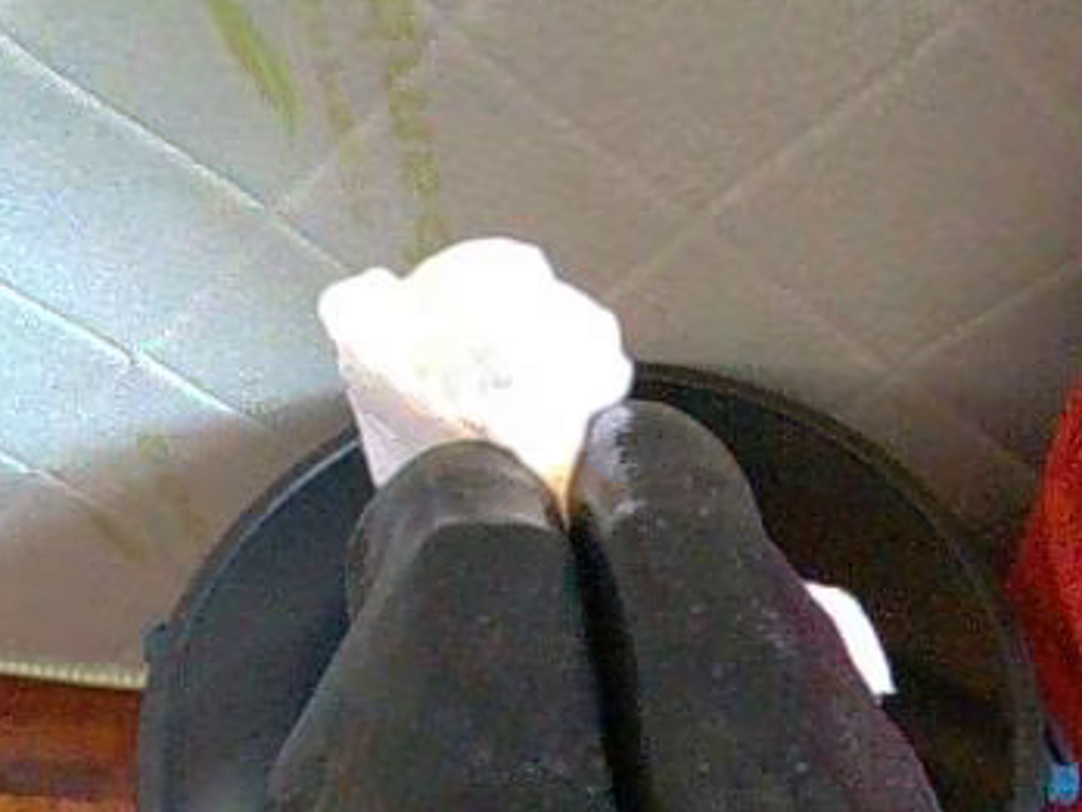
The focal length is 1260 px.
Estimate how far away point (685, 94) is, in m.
0.39
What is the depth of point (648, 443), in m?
0.09
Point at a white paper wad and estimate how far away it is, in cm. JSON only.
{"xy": [471, 356], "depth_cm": 10.4}
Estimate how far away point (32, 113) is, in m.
0.42
